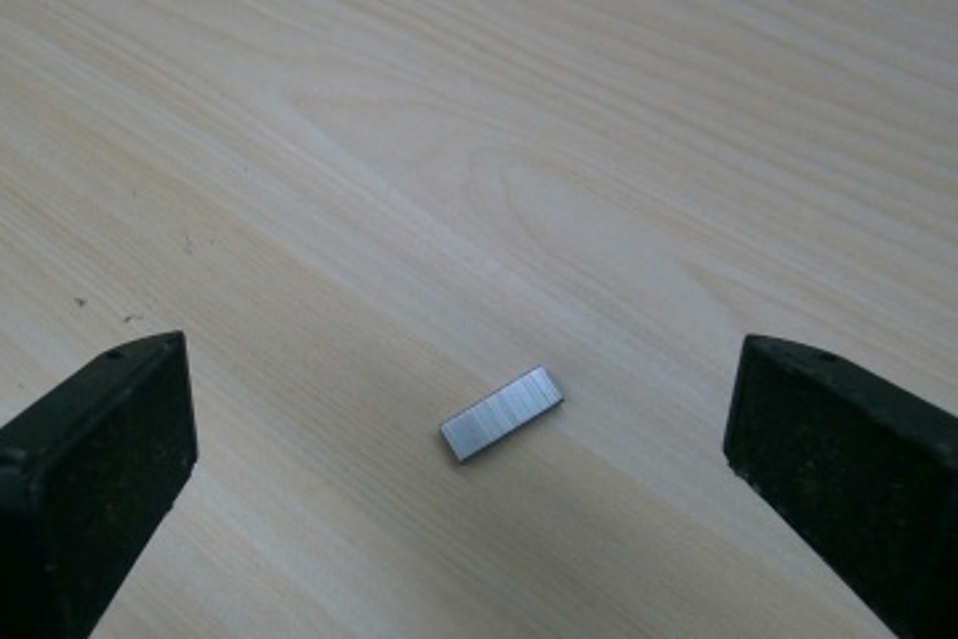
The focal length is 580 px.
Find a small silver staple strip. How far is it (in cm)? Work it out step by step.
Location: (528, 395)
Edge pixels: (451, 443), (551, 383)
Size in pixels = √((551 − 451)² + (443 − 383)²) = 117 px
True size ≈ 3.5 cm
Distance from the camera = focal length × true size ÷ size in pixels = 580 × 3.5 ÷ 117 = 17.4 cm
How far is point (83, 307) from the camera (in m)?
0.20
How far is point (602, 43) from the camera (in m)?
0.22
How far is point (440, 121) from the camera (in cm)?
21.5
